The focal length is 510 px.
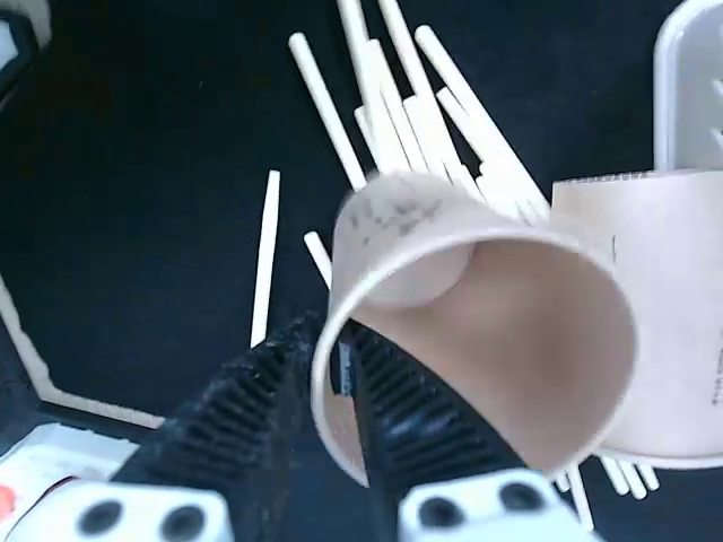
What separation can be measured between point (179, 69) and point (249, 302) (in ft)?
0.297

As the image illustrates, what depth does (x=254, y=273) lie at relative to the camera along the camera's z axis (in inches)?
8.12

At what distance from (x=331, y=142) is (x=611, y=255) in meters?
0.103

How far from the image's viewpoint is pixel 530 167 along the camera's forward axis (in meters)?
0.199

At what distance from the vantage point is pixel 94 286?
203 millimetres

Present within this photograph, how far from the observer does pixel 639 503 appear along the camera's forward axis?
0.867 feet

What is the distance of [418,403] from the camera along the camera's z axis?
103 mm

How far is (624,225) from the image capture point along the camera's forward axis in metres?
0.154

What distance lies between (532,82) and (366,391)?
135 millimetres

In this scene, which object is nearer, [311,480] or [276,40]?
[276,40]

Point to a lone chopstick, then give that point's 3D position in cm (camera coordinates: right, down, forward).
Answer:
(266, 254), at (-3.6, -0.4, 20.4)

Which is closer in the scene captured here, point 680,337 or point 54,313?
point 680,337

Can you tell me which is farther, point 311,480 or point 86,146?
point 311,480

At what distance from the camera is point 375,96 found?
0.184 meters

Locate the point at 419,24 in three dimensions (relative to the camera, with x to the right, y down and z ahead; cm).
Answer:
(2.2, -8.4, 17.9)

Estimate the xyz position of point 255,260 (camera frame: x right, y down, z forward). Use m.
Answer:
(-0.040, -0.002, 0.204)

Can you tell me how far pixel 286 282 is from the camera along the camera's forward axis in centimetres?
20.8

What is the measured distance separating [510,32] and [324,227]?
96mm
